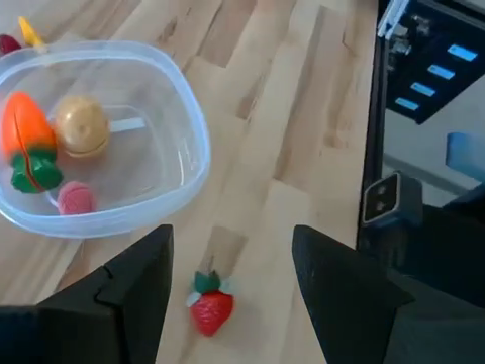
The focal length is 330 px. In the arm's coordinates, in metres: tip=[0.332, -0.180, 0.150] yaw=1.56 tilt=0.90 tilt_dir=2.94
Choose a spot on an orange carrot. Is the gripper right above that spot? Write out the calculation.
Orange carrot: at (25, 126)
Going straight down, the gripper lands at: (174, 317)
Error right in the image ≈ -0.127 m
Error up in the image ≈ 0.125 m
Image right, in the arm's axes = (cos(yaw), sin(yaw)) = (cos(1.56), sin(1.56)) = (0.011, 1.000)
Image up, in the arm's axes = (-sin(yaw), cos(yaw)) = (-1.000, 0.011)
Move = error right * image right + error up * image up = -0.127 * (0.011, 1.000) + 0.125 * (-1.000, 0.011) = (-0.126, -0.126) m
Target = tip + move = (0.332, -0.180) + (-0.126, -0.126) = (0.206, -0.306) m
Length of the move = sqrt((-0.126)^2 + (-0.126)^2) = 0.178 m
Lined up (within 0.02 m)? 0.178 >= 0.02, so no
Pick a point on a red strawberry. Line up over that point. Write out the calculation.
Red strawberry: at (210, 308)
Going straight down, the gripper lands at: (174, 317)
Error right in the image ≈ 0.025 m
Error up in the image ≈ 0.004 m
Image right, in the arm's axes = (cos(yaw), sin(yaw)) = (cos(1.56), sin(1.56)) = (0.011, 1.000)
Image up, in the arm's axes = (-sin(yaw), cos(yaw)) = (-1.000, 0.011)
Move = error right * image right + error up * image up = 0.025 * (0.011, 1.000) + 0.004 * (-1.000, 0.011) = (-0.004, 0.025) m
Target = tip + move = (0.332, -0.180) + (-0.004, 0.025) = (0.328, -0.155) m
Length of the move = sqrt((-0.004)^2 + 0.025^2) = 0.025 m
Lined up before the move (within 0.02 m)? 0.025 >= 0.02, so no
